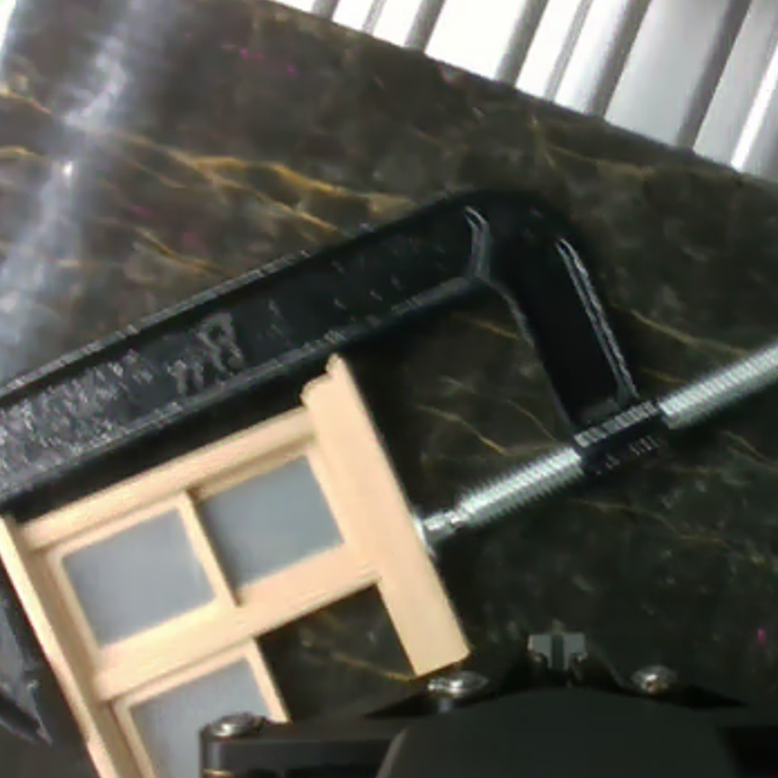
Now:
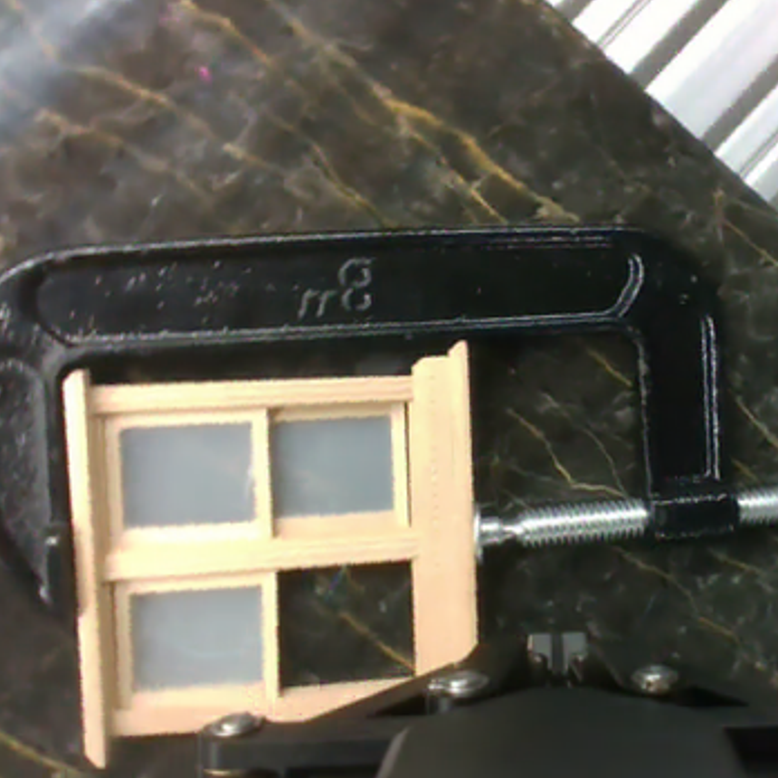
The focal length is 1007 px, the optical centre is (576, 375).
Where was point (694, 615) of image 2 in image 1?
[674, 536]
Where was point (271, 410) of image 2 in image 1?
[190, 490]
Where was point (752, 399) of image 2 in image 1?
[645, 306]
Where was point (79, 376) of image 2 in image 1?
[1, 522]
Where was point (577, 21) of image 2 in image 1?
[336, 16]
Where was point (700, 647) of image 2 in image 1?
[691, 565]
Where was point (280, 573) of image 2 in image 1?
[258, 639]
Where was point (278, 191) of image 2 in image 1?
[123, 284]
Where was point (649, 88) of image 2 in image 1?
[428, 49]
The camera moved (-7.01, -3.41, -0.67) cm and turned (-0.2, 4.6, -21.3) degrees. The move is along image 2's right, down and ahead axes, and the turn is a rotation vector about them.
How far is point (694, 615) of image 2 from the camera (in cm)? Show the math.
Same point in image 1: (674, 536)
Lens distortion: small
Without the rotation = (674, 536) rotated by (0.2, -4.6, 21.3) degrees = (530, 542)
Shift in x = 530 − 694 = -164 px
Pixels from centre = 530 − 576 = -46 px
Depth = (focal length × move right − pixels from centre × move ahead) ÷ shift = (1007 × (-7.01) − (-46) × (-0.67)) ÷ (-164) = (-7059.07 − 30.82) ÷ (-164) = -7089.89 ÷ (-164) = 43.2 cm
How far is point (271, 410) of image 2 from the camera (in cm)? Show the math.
Same point in image 1: (190, 490)
Lens distortion: small
Without the rotation = (190, 490) rotated by (0.2, -4.6, 21.3) degrees = (80, 322)
Shift in x = 80 − 271 = -191 px
Pixels from centre = 80 − 576 = -496 px
Depth = (focal length × move right − pixels from centre × move ahead) ÷ shift = (1007 × (-7.01) − (-496) × (-0.67)) ÷ (-191) = (-7059.07 − 332.32) ÷ (-191) = -7391.39 ÷ (-191) = 38.7 cm
